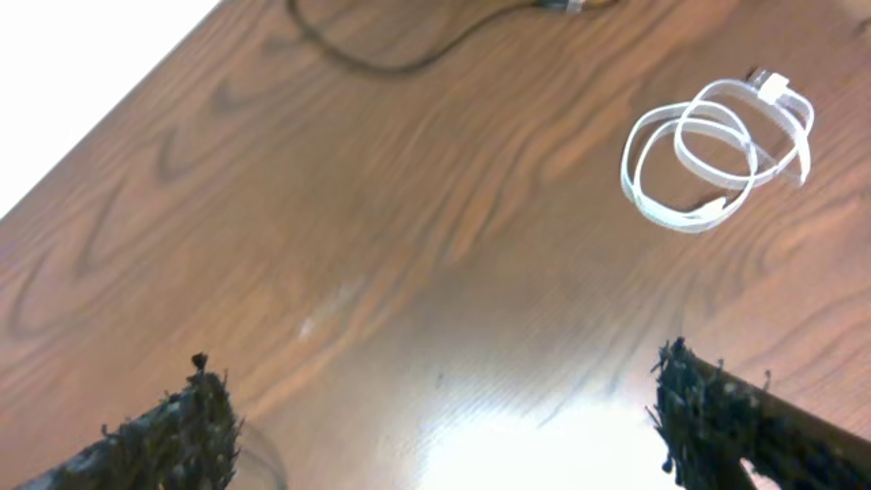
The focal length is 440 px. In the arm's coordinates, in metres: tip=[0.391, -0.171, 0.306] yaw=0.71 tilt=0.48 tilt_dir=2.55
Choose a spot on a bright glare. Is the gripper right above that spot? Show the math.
Bright glare: pixel (594, 451)
Spot straight below the gripper: (480, 293)
Offset right in the image ≈ 0.103 m
Offset up in the image ≈ -0.140 m
Image right, in the arm's axes = (cos(yaw), sin(yaw)) = (cos(0.71), sin(0.71)) = (0.758, 0.652)
Image up, in the arm's axes = (-sin(yaw), cos(yaw)) = (-0.652, 0.758)
Move = offset right × image right + offset up × image up = 0.103 × (0.758, 0.652) + (-0.140) × (-0.652, 0.758) = (0.169, -0.039) m
Goal = tip + move = (0.391, -0.171) + (0.169, -0.039) = (0.560, -0.210) m
Length of the move = √(0.169² + (-0.039)²) = 0.173 m
Lined up (within 0.02 m)? 0.173 ≥ 0.02, so no
